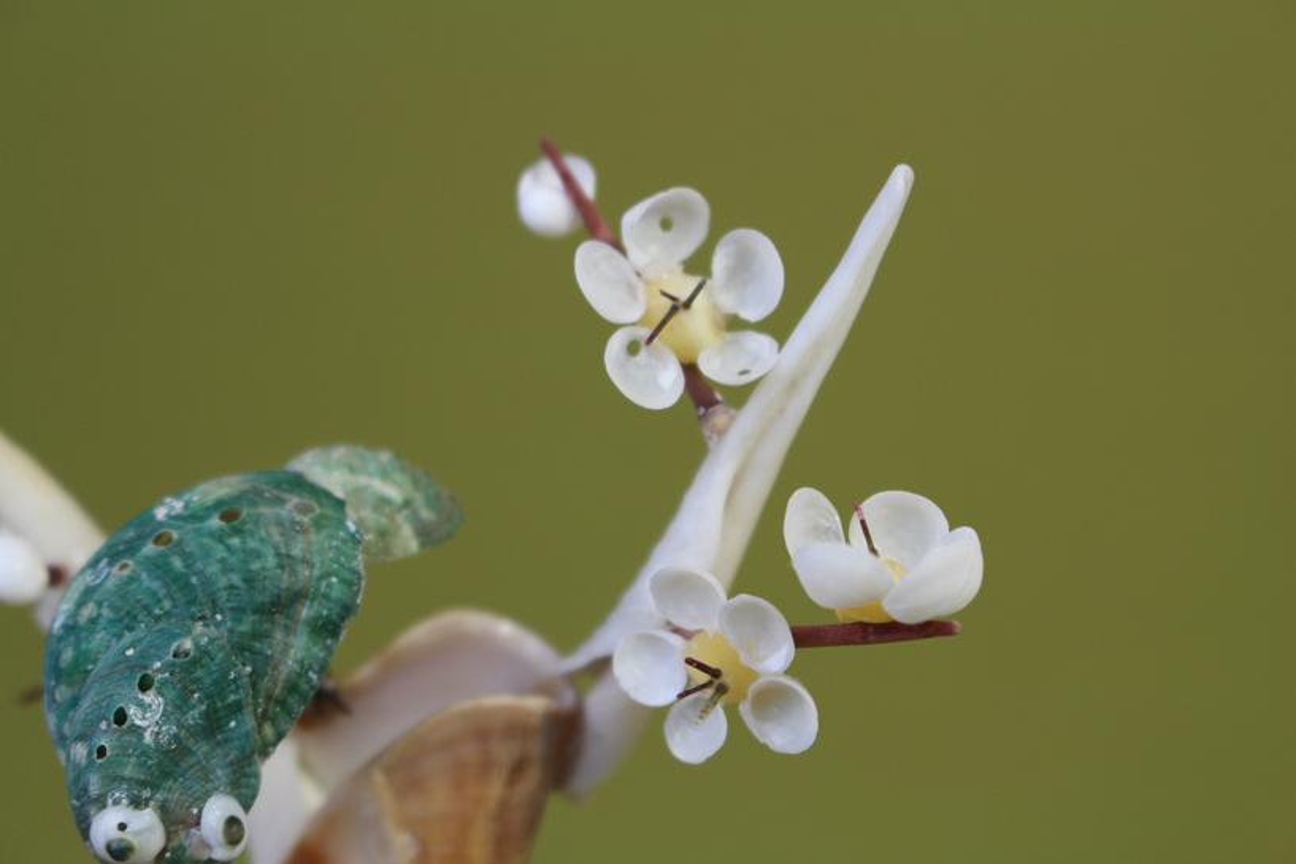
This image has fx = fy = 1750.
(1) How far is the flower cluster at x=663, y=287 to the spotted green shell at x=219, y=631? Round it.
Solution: distance from the flower cluster at x=663, y=287 to the spotted green shell at x=219, y=631 is roughly 6 centimeters
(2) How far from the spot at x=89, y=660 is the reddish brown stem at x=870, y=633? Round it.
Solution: The vector from the reddish brown stem at x=870, y=633 to the spot at x=89, y=660 has a length of 8 centimeters.
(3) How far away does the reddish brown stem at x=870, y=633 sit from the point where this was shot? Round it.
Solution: Measured from the camera, the reddish brown stem at x=870, y=633 is 18 centimeters away.
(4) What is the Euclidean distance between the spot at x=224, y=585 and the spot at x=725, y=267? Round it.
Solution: The Euclidean distance from the spot at x=224, y=585 to the spot at x=725, y=267 measures 6 centimeters.
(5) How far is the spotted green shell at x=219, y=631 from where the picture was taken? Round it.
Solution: The spotted green shell at x=219, y=631 is at a depth of 18 centimeters.
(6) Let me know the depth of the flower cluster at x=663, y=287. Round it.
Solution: Relative to the camera, the flower cluster at x=663, y=287 sits at a depth of 20 centimeters.
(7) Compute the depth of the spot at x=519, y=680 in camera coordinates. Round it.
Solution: From the viewpoint of this photo, the spot at x=519, y=680 is 22 centimeters away.
